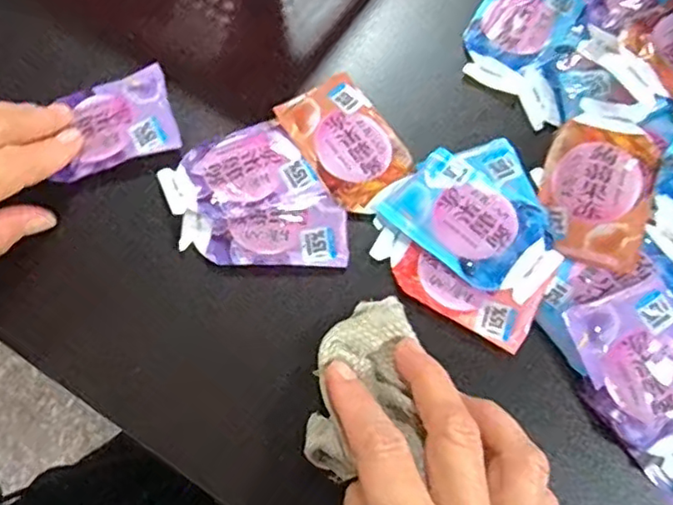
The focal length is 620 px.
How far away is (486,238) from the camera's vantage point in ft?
0.94

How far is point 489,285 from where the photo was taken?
28.5cm

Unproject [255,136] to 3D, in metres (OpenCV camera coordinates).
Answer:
(-0.041, -0.058, 0.309)

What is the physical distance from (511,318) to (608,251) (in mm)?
53

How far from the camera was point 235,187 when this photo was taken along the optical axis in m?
0.30

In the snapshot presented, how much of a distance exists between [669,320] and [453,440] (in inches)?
4.67

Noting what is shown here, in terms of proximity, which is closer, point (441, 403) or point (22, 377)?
point (441, 403)

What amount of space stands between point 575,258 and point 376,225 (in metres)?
0.09

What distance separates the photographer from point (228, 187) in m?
0.30

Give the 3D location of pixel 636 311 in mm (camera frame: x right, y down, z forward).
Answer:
(130, 26, 279)

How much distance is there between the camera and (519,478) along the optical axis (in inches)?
9.18

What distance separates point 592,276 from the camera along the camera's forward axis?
11.34 inches

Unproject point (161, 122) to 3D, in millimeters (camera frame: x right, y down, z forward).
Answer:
(-87, -64, 304)

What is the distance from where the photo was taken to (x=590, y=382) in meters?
0.28

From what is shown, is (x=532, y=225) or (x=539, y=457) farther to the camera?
(x=532, y=225)

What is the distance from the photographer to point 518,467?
235mm

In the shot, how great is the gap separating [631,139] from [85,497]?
41.5cm

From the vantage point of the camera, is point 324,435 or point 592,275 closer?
point 324,435

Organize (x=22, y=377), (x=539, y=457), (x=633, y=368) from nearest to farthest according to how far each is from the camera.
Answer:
1. (x=539, y=457)
2. (x=633, y=368)
3. (x=22, y=377)

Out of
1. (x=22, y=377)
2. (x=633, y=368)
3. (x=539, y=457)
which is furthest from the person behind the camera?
(x=22, y=377)

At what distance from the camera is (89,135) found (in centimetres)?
30.1

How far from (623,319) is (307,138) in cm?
16.4

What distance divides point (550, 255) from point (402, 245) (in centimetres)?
6.6
